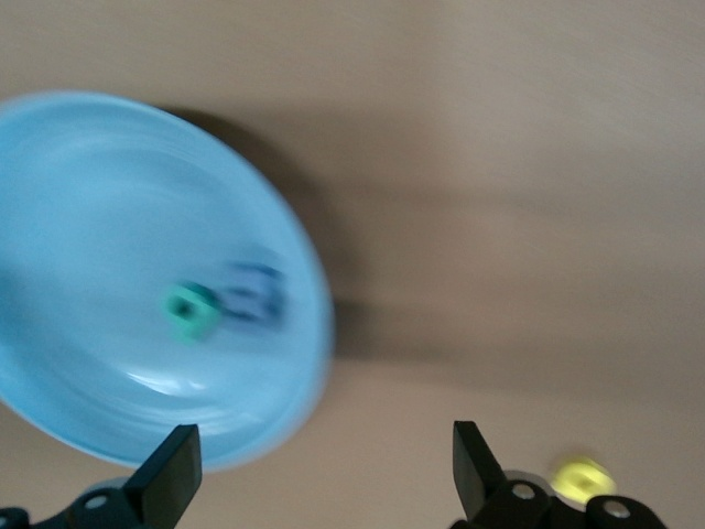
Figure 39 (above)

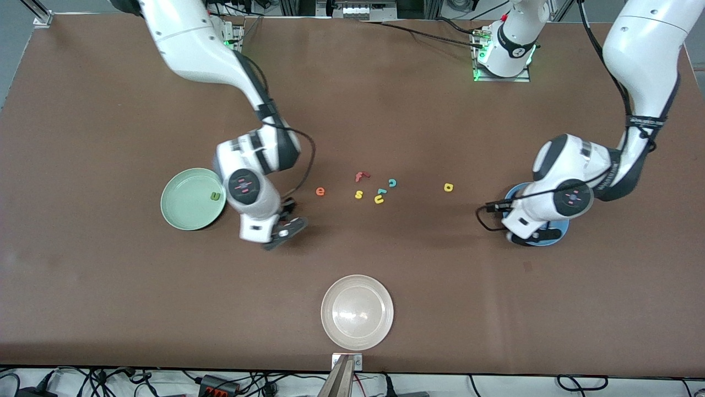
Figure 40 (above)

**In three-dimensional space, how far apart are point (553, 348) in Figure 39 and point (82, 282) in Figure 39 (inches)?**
Just about 9.8 in.

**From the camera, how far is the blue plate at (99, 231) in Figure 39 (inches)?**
I'd estimate 8.4 in.

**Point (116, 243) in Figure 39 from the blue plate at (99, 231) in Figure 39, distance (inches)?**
It comes to 0.4 in.

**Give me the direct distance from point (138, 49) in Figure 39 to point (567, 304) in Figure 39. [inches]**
About 9.1 in, straight-line.

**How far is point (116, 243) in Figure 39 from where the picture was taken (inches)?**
Depth: 8.5 in.

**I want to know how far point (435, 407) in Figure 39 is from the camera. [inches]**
9.3 in, roughly.

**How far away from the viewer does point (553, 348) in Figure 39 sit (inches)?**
8.6 in.

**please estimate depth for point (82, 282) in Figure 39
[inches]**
I'd say 8.9 in.

